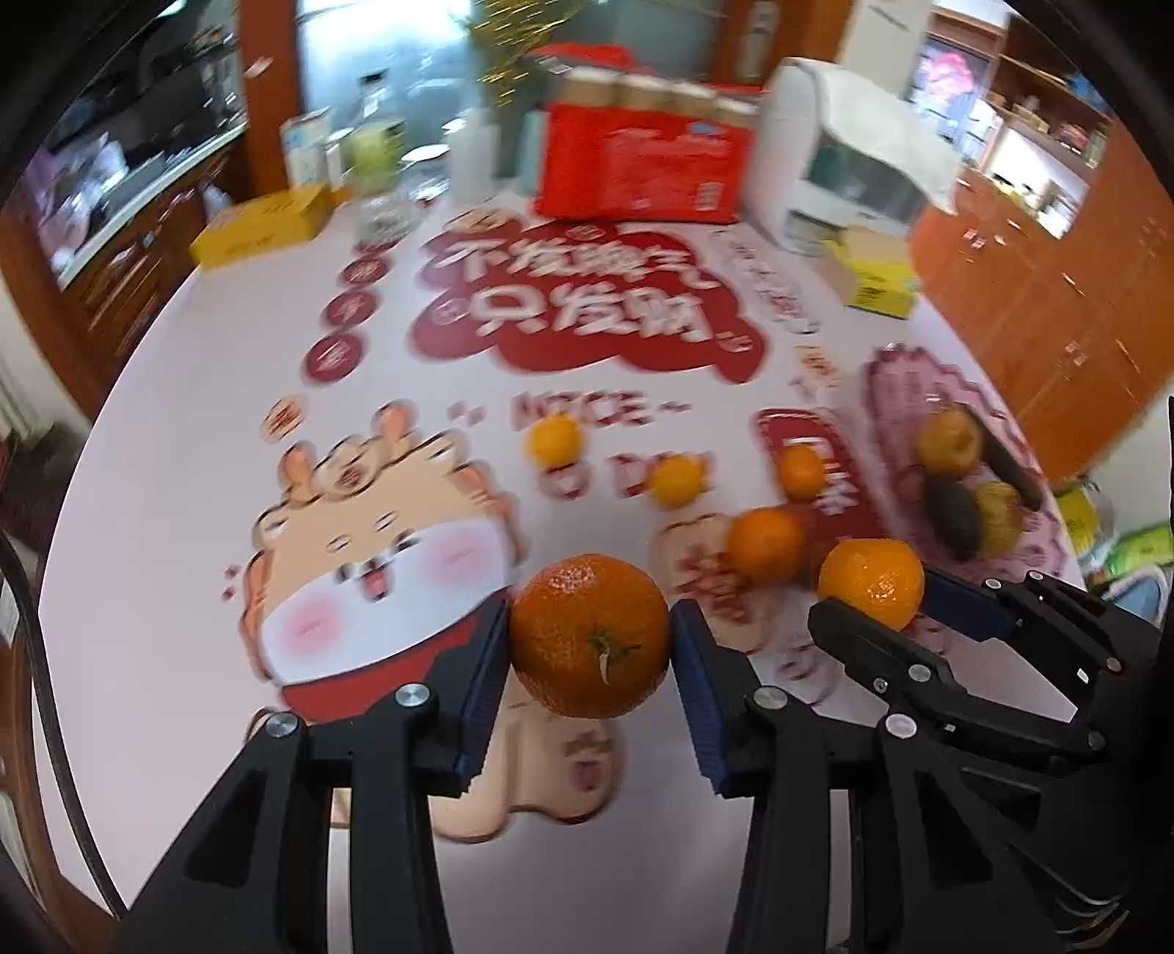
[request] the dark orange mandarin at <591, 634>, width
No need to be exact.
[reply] 38 millimetres
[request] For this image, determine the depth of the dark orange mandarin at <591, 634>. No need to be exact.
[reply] 98 millimetres
